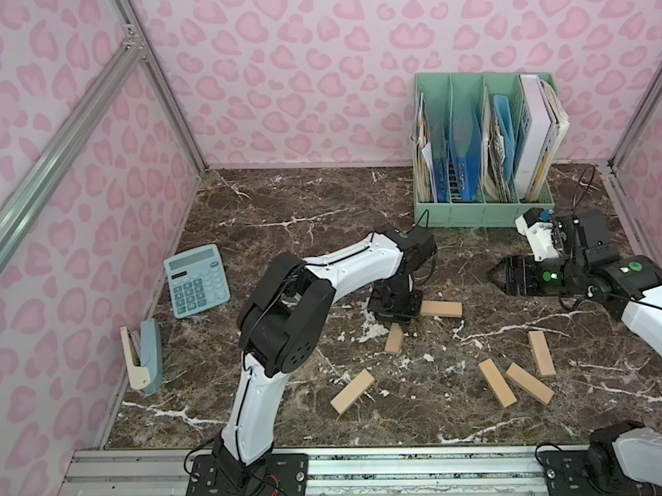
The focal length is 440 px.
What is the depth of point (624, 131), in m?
1.188
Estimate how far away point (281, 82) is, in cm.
107.5
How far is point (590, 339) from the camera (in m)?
0.909
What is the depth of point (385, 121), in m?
1.167
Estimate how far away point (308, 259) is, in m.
0.579
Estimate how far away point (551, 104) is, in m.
0.984
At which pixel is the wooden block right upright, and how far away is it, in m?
(542, 353), 0.884 m
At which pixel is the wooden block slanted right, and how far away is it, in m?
(520, 375), 0.852 m
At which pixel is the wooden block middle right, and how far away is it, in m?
(494, 375), 0.853 m
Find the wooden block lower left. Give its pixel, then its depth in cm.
(361, 381), 85.1 cm
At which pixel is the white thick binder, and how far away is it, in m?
(533, 174), 1.063 m
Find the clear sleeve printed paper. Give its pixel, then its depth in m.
(427, 88), 1.066 m
